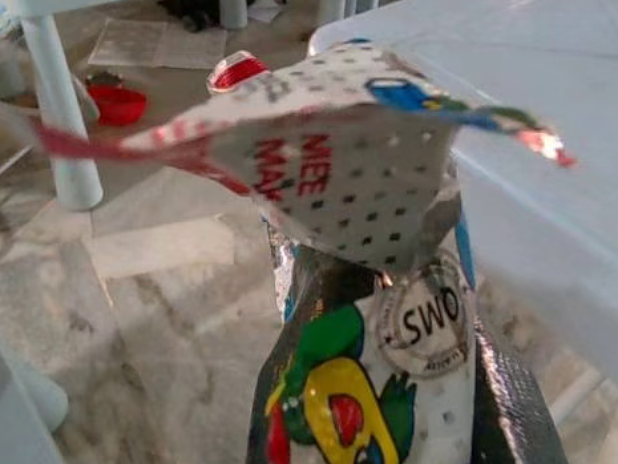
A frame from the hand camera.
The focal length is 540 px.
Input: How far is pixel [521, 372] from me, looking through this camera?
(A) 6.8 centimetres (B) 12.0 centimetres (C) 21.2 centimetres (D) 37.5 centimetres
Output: A
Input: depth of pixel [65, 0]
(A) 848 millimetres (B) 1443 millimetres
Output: A
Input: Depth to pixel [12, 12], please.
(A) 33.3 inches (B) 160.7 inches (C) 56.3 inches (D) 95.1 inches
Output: A
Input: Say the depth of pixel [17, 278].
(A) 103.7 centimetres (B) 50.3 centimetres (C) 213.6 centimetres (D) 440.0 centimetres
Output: A
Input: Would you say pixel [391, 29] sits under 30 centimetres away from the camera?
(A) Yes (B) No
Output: A
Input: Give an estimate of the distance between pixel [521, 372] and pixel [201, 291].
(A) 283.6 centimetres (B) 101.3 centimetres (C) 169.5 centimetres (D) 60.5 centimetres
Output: B
